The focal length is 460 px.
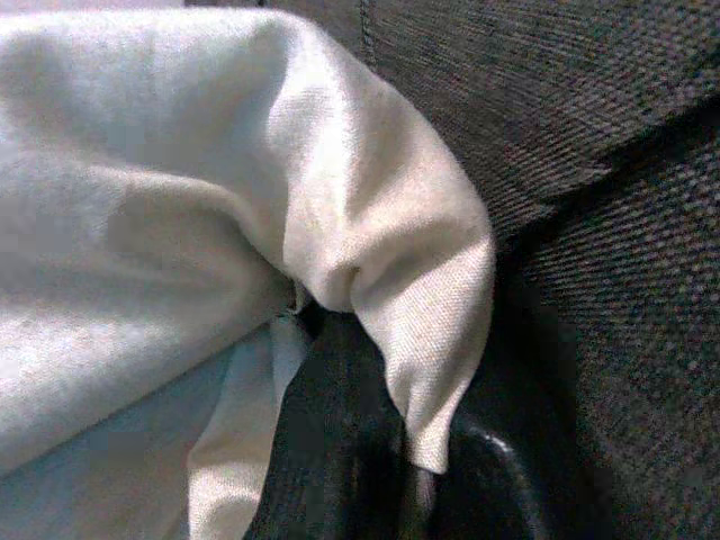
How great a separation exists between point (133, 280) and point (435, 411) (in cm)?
5.0

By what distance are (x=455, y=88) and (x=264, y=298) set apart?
0.049 metres

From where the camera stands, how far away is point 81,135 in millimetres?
62

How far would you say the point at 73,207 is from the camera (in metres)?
0.063

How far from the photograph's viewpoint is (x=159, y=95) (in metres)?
0.061

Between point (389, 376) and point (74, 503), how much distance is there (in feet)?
0.216

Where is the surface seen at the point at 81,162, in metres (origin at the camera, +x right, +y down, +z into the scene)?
(-0.039, -0.014, 0.063)

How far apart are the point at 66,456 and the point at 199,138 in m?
0.061

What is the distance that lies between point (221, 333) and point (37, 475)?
3.9cm

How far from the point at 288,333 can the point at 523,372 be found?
0.145 ft

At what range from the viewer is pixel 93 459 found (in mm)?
82

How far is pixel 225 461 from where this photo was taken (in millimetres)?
83

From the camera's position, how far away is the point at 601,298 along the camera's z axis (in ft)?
0.212

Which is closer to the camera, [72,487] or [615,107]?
[615,107]

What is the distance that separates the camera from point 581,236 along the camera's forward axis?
0.212ft

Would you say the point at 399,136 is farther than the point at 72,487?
No

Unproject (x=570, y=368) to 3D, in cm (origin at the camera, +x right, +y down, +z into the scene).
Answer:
(3.2, 1.6, 7.0)

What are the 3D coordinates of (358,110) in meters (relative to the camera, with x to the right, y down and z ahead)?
(-0.001, -0.020, 0.058)

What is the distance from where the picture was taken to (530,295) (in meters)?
0.073

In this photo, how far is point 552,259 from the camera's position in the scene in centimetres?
6.9
